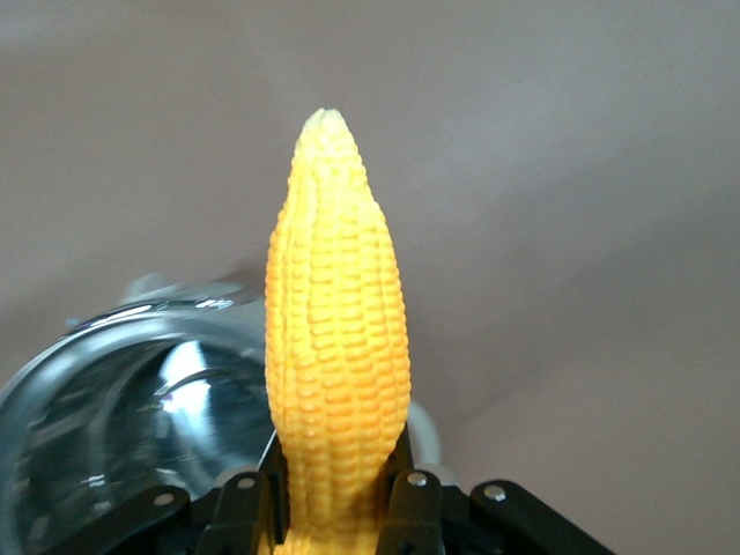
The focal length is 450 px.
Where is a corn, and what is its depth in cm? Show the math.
Position in the image: (338, 341)
Opposite edges: (266, 332), (405, 332)
Size in the image = 405 - 266 = 139 px
True size ≈ 4.2 cm
Depth = focal length · true size / size in the image = 450 · 4.2 / 139 = 13.6 cm
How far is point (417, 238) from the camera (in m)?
0.373
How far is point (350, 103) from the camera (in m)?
0.371
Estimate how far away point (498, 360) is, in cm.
37.6
